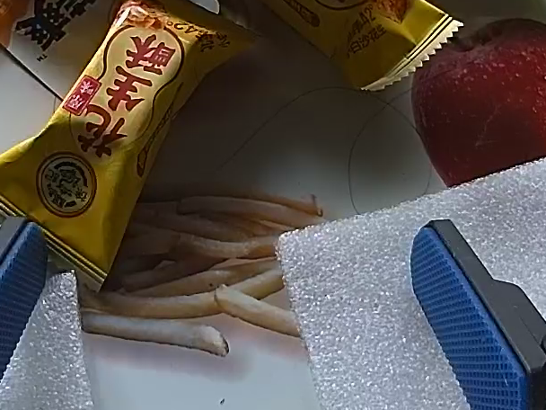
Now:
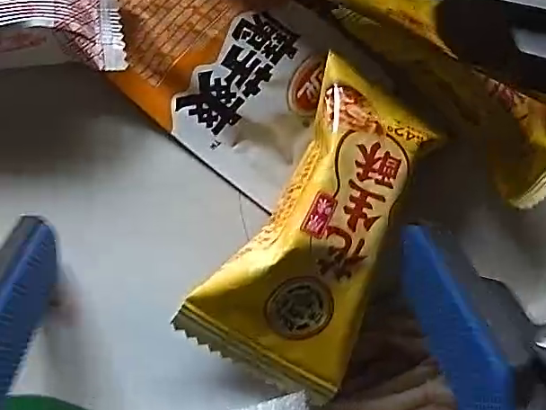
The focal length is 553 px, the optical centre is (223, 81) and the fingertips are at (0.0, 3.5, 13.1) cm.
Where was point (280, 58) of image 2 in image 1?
out of view
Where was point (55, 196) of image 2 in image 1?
out of view
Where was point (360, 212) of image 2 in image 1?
[123, 94]
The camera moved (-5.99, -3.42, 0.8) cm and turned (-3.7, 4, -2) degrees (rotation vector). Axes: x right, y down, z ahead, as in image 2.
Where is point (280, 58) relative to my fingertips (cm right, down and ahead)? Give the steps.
Same point in image 1: out of view, so can't triangulate
Depth ≈ 14.8 cm
Right of the camera = (x - centre x) × depth / focal length = (280 - 223) × 14.8 / 553 = 1.5 cm
Down from the camera = (y - centre y) × depth / focal length = (58 - 81) × 14.8 / 553 = -0.6 cm
From the fingertips = (right, down, depth) - fingertips = (1.5, -0.6, 14.8) - (0.0, 3.5, 13.1) = (1.5, -4.1, 1.7) cm
Is that point where the fingertips would close? no
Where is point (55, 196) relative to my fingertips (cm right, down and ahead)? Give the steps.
Same point in image 1: out of view, so can't triangulate
Depth ≈ 12.7 cm
Right of the camera ≈ -4.1 cm
Down from the camera ≈ 2.8 cm
From the fingertips = (right, down, depth) - fingertips = (-4.1, 2.8, 12.7) - (0.0, 3.5, 13.1) = (-4.1, -0.7, -0.4) cm
Is that point where the fingertips would close? maybe
